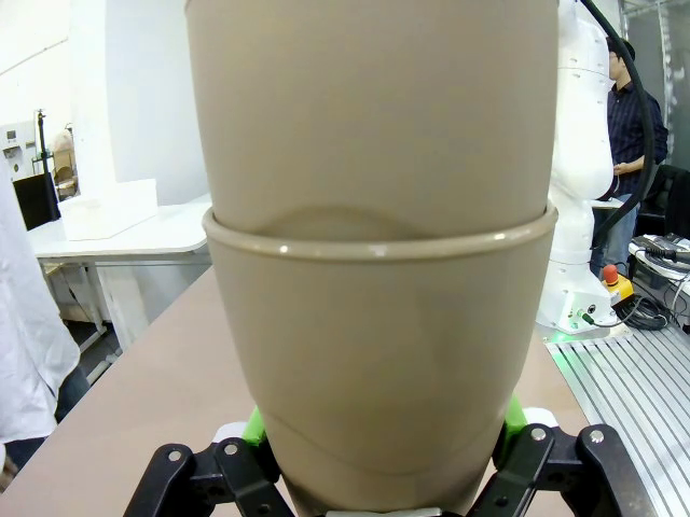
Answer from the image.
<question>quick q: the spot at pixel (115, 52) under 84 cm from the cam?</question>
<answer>nope</answer>
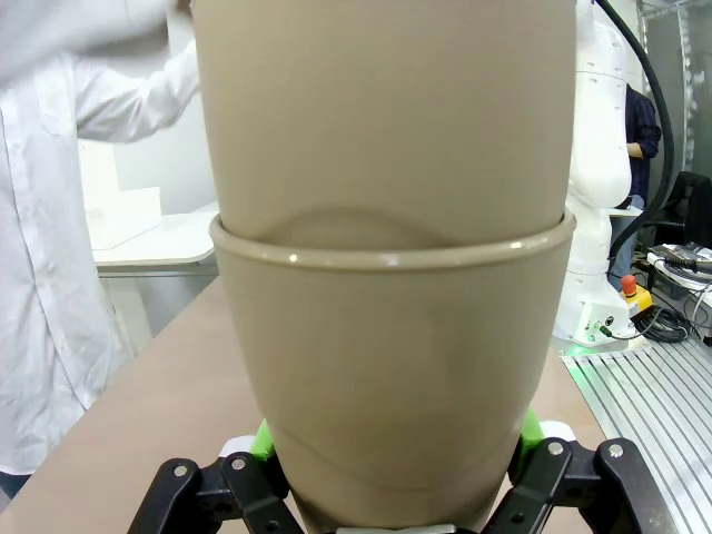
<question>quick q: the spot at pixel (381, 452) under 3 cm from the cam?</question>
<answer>nope</answer>
